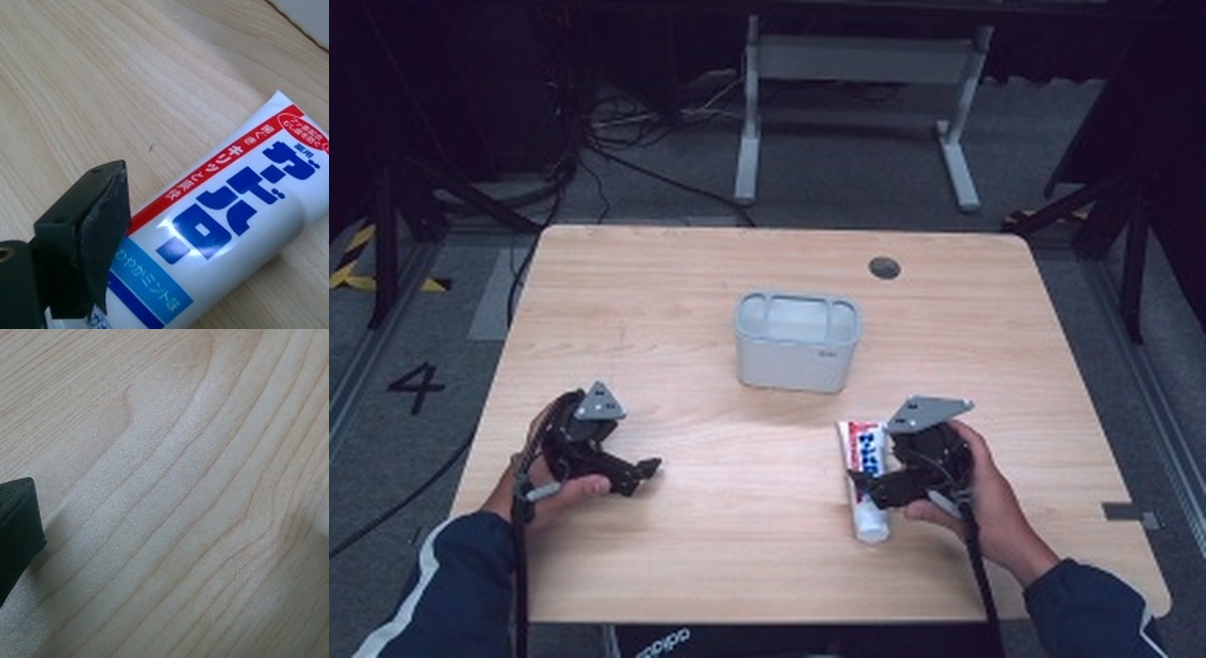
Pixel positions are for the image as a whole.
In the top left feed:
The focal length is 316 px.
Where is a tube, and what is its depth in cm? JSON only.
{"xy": [232, 215], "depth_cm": 10.9}
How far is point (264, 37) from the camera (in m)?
0.184
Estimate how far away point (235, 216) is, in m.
0.108
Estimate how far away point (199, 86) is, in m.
0.167
